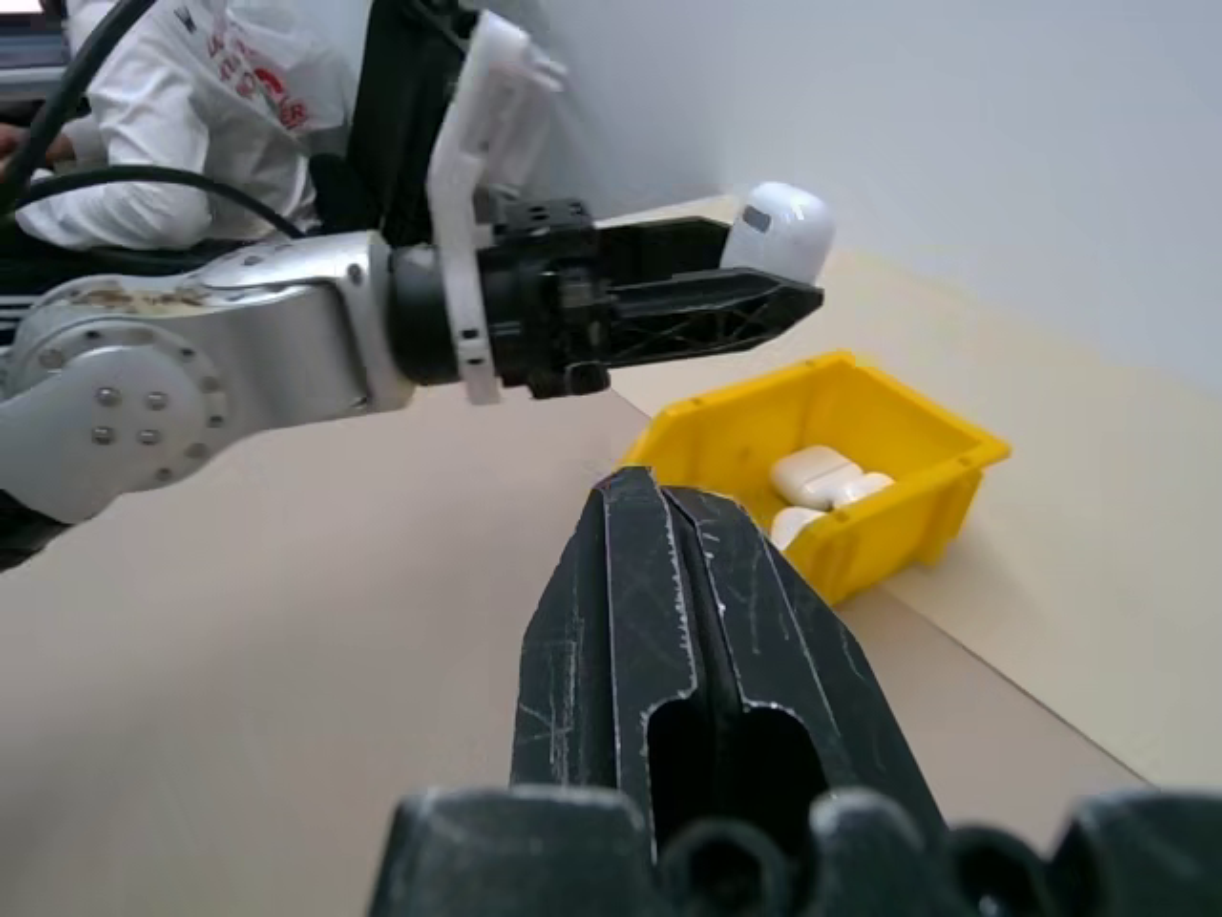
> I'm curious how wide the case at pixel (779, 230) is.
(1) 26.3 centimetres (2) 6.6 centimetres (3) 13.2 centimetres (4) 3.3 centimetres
4
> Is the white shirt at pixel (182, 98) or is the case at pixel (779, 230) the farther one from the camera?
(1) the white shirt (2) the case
1
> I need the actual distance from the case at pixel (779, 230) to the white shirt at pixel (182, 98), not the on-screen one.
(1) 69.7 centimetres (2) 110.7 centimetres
2
